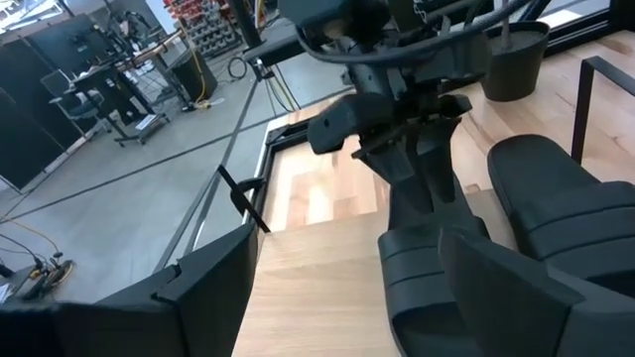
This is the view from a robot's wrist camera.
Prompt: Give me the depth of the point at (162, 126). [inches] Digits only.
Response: 168.2

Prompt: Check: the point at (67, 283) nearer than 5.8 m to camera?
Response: Yes

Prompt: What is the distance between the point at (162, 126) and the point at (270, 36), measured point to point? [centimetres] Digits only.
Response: 376.5

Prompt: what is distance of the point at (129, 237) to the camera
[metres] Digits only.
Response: 2.465

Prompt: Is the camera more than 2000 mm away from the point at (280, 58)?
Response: No

